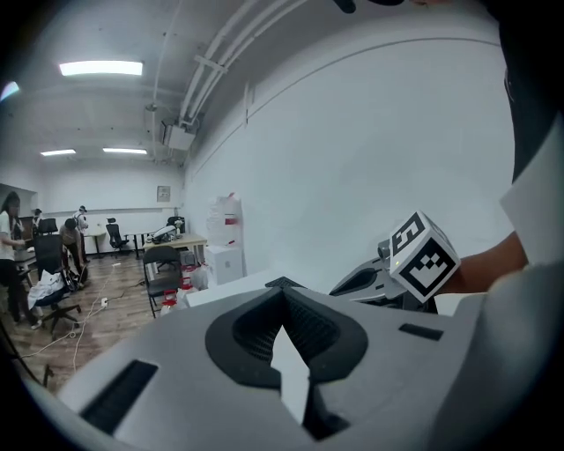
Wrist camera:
Pixel (395, 263) further away than pixel (207, 168)? True or false?

False

the depth at pixel (293, 199)? Give it in meters. Roughly is fine.

0.8 m

I'd like to know which is nearer the camera: pixel (230, 142) or pixel (213, 129).

Pixel (230, 142)

Pixel (252, 180) from pixel (207, 168), distance? Give it in meters. Roughly is fine.

1.5 m

please estimate depth for pixel (239, 103)
Give it in meters. Roughly is fine.

1.3 m

In the actual world, pixel (293, 199) is how far from pixel (230, 142)? Give it in meters. Roughly is fine.

1.2 m

